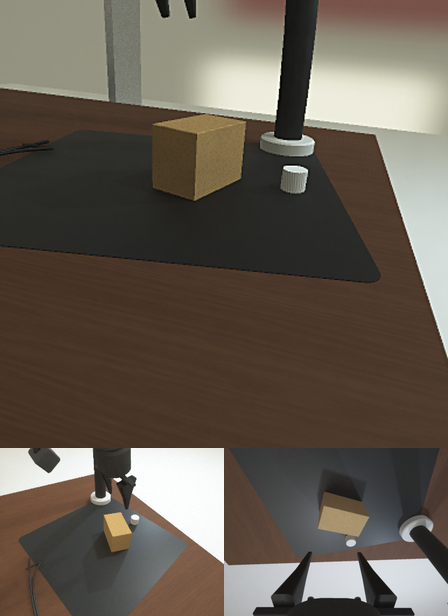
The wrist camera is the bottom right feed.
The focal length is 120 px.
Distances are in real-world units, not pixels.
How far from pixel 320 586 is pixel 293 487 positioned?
5.878ft

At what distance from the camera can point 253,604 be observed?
2085 millimetres

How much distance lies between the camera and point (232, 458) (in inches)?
9.67

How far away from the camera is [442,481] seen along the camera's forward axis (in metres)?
0.297

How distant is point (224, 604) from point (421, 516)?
9.697 feet

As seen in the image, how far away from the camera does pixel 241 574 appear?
153.7 centimetres

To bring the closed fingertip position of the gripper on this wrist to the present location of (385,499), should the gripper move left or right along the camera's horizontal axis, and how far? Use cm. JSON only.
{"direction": "right", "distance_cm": 12.9}

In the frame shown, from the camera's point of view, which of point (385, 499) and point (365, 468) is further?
point (385, 499)

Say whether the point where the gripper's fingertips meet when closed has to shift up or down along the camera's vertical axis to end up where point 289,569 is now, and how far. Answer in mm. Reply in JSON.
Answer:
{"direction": "down", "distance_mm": 431}

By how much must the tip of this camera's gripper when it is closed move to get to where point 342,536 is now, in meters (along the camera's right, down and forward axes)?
(0.023, -0.017, 0.215)

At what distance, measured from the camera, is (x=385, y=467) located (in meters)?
0.270

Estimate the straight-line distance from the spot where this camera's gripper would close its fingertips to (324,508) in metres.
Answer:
0.105

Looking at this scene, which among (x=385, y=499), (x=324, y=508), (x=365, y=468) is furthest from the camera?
(x=385, y=499)

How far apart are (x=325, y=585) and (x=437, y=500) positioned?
70.64 inches

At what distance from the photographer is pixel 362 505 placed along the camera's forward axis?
0.990 ft

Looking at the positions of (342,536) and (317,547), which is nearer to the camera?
(342,536)

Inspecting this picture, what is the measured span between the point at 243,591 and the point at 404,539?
7.470 feet

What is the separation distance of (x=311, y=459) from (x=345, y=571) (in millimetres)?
1546

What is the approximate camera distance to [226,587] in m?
1.715

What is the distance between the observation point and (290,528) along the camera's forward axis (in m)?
0.360

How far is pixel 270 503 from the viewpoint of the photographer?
1.011 feet

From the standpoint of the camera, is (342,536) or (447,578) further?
(342,536)

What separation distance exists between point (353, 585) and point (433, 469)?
185.7 cm

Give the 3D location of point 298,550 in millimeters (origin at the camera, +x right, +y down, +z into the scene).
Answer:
(-129, 62, 419)

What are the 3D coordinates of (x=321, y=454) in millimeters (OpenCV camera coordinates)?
(-29, -156, 249)

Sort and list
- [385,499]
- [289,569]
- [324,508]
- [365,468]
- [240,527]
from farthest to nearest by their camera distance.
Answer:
1. [289,569]
2. [240,527]
3. [385,499]
4. [365,468]
5. [324,508]

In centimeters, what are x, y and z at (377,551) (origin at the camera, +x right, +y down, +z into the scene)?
(15.0, 7.0, 44.6)
